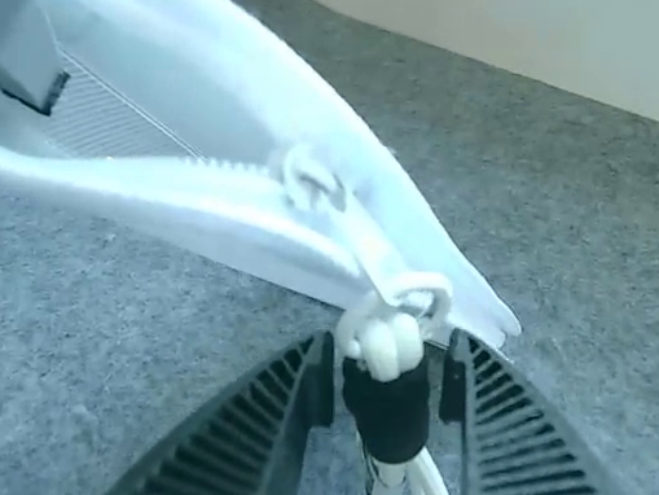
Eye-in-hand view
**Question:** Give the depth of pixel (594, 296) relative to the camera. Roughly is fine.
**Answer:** 0.28 m

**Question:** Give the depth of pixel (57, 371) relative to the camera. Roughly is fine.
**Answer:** 0.28 m

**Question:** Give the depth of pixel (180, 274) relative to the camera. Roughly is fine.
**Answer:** 0.32 m

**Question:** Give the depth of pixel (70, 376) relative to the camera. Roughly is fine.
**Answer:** 0.27 m

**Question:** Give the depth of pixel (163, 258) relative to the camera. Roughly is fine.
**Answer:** 0.33 m

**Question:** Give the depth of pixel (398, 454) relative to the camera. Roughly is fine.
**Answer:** 0.12 m

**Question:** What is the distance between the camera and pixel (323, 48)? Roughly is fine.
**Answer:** 0.54 m

